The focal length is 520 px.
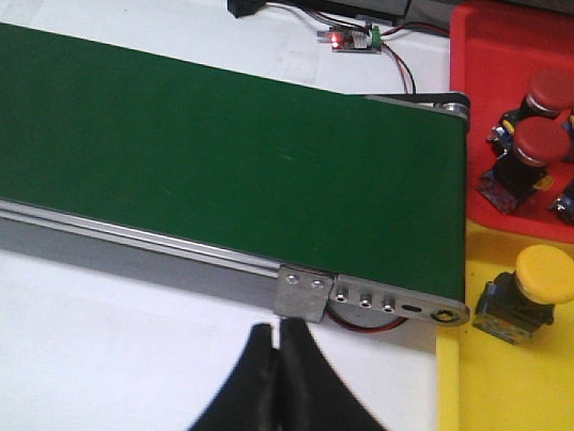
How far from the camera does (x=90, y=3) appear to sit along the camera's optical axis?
53.1cm

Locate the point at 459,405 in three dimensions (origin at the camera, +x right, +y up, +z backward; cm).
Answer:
(10.3, -11.4, -31.9)

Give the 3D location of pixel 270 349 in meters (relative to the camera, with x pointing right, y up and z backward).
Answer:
(-0.003, -0.025, -0.097)

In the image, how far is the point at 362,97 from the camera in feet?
1.28

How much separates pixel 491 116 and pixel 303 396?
1.502 ft

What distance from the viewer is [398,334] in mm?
368

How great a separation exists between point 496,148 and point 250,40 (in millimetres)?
252

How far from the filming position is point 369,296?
12.32 inches

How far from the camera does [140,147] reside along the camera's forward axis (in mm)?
346

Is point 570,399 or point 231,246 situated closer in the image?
point 231,246

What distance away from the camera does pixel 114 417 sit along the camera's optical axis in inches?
12.61

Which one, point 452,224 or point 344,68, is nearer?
point 452,224

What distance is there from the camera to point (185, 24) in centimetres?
52.6

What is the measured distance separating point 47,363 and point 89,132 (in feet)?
0.50

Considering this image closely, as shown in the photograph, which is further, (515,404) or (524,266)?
(515,404)

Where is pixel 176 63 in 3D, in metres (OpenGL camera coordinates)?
(-0.082, 0.113, -0.391)

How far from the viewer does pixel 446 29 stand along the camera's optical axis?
54.9cm

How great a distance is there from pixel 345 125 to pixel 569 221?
196 mm

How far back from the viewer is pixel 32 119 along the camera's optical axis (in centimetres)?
35.0

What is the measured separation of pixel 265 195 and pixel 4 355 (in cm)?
19.5

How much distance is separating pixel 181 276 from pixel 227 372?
3.03 inches

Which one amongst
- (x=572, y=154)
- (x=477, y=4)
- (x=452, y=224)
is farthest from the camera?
(x=477, y=4)

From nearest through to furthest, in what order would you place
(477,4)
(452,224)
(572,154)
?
(452,224) → (572,154) → (477,4)
